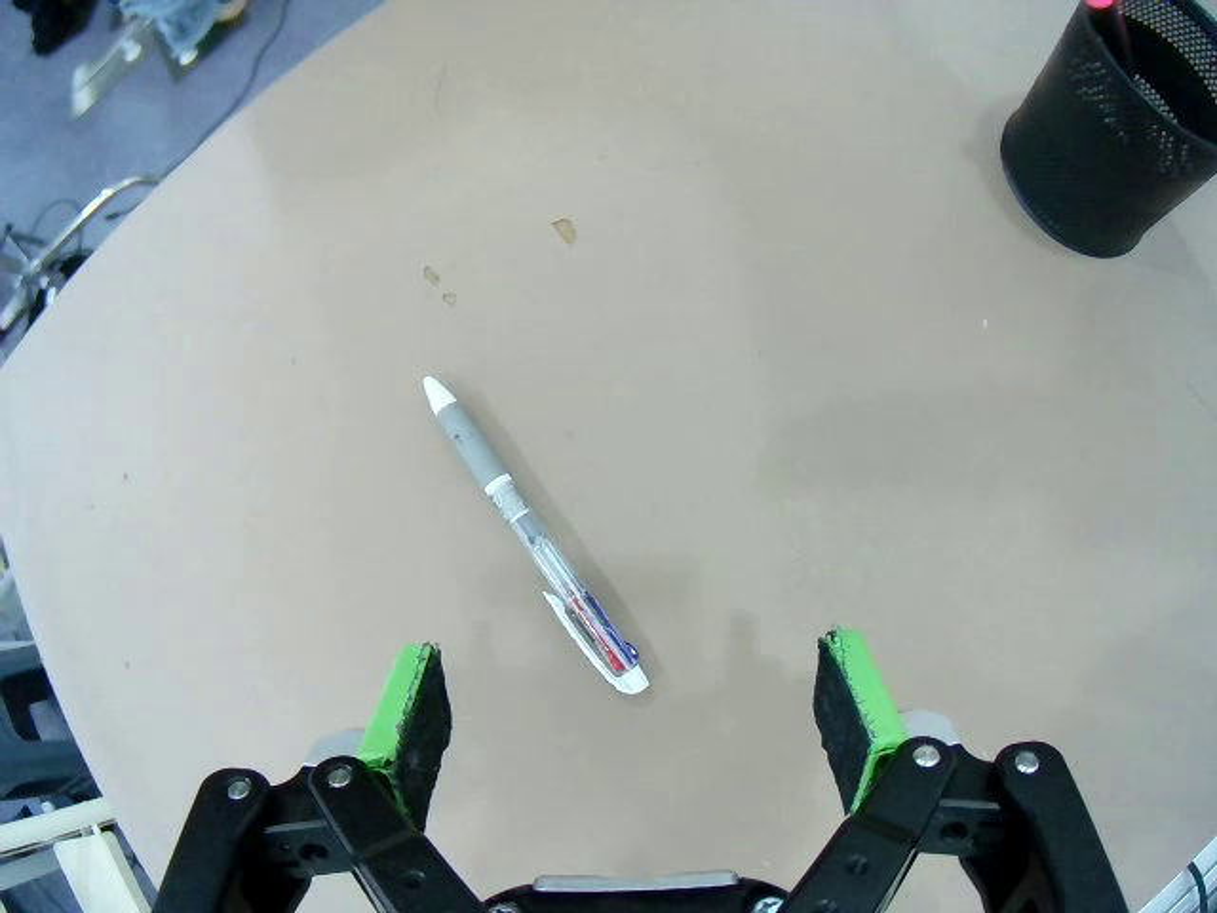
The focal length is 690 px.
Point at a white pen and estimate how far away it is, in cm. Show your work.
Location: (535, 543)
Edges: (424, 390), (639, 693)
Span in the image = √((639 - 424)² + (693 - 390)²) = 372 px
True span ≈ 13.7 cm
Depth = focal length × true span / span in the image = 690 × 13.7 / 372 = 25.4 cm
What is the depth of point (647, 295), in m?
0.255
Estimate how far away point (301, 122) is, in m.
0.289
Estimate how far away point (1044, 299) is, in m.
0.232
